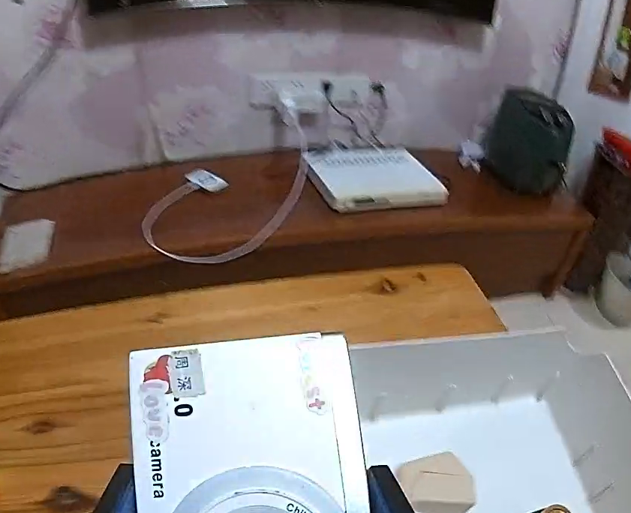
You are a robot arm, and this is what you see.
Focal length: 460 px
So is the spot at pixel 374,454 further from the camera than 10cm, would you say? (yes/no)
Yes.

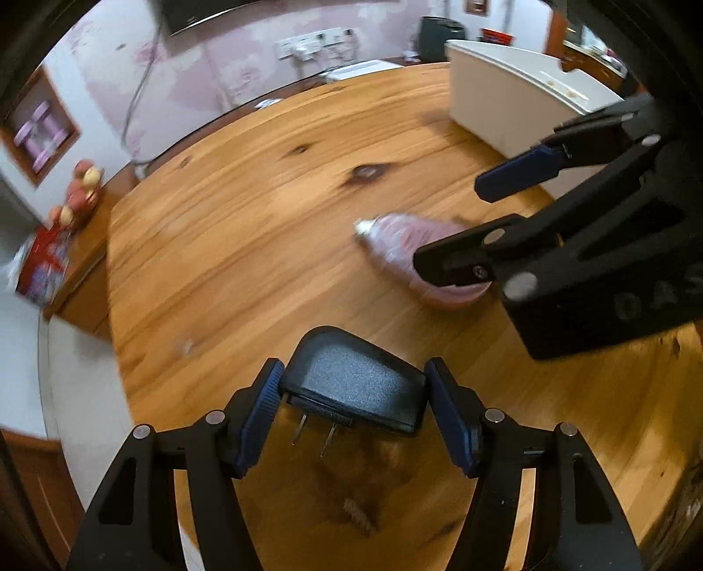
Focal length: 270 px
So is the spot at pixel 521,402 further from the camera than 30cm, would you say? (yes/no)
No.

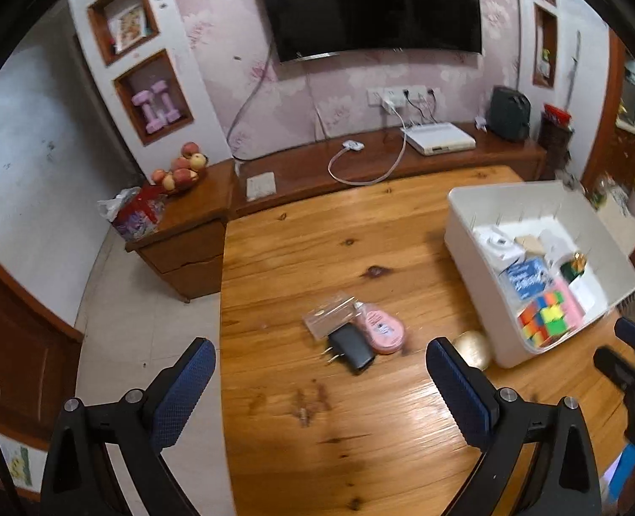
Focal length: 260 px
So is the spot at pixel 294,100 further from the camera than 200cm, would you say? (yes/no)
No.

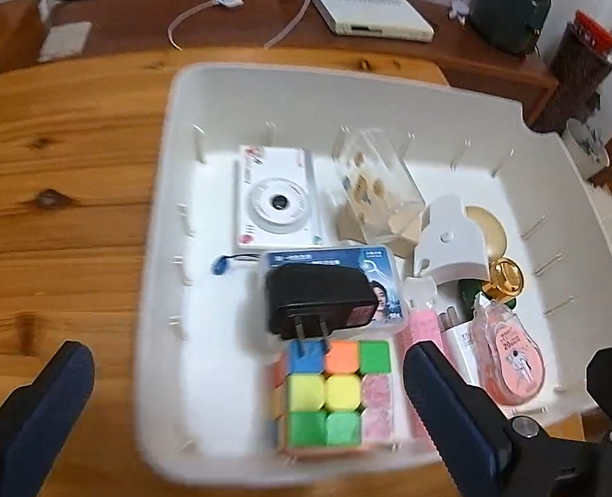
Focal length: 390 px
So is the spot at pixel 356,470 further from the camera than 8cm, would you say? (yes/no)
Yes.

